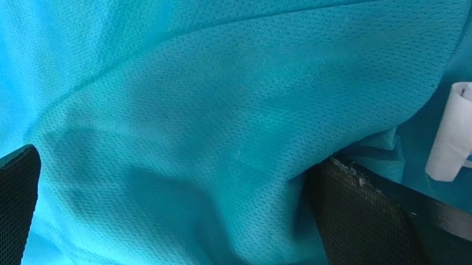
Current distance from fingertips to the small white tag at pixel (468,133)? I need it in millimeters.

85 mm.

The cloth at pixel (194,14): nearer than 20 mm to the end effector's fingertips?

No.

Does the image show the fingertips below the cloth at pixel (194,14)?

Yes.

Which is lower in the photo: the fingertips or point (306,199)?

Point (306,199).

